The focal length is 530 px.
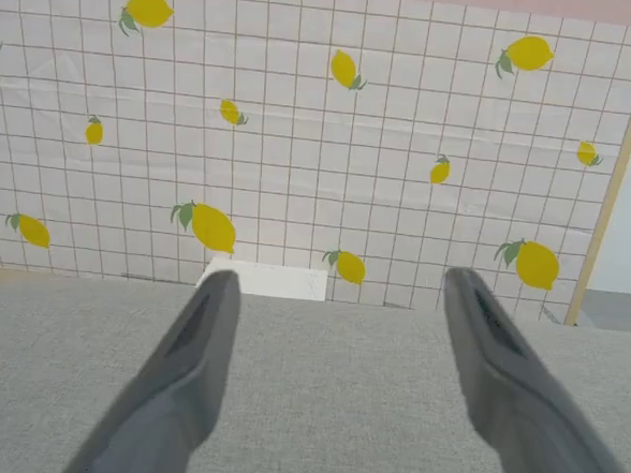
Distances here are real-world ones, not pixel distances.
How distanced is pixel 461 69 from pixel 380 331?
0.579 m

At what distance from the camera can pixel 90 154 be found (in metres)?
0.948

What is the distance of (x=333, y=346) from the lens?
1.315 ft

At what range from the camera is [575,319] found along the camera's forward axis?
1.000 m

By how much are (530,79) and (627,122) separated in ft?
0.593

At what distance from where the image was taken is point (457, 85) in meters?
0.861

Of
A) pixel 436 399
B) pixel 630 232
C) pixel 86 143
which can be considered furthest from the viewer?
pixel 630 232

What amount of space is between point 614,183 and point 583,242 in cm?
11.6

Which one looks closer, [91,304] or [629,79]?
[91,304]

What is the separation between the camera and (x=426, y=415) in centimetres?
33.0

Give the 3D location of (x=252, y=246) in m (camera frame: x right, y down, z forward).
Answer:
(-0.118, 0.017, 0.998)

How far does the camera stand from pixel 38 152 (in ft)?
3.127

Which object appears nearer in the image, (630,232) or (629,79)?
(629,79)

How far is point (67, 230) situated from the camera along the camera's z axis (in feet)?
3.324

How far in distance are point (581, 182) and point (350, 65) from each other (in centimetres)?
44.3

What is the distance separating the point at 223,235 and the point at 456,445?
29.35 inches

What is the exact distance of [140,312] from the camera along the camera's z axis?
1.418 feet

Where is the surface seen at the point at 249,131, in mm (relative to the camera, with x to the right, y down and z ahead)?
(-113, -181, 911)

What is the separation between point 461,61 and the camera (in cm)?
84.6

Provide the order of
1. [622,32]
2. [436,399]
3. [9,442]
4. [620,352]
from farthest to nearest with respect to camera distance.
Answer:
[622,32] > [620,352] > [436,399] > [9,442]

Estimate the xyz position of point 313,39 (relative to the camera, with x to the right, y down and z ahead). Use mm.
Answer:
(-3, -315, 846)

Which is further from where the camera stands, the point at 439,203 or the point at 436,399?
the point at 439,203

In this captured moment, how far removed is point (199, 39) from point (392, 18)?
30.8 centimetres
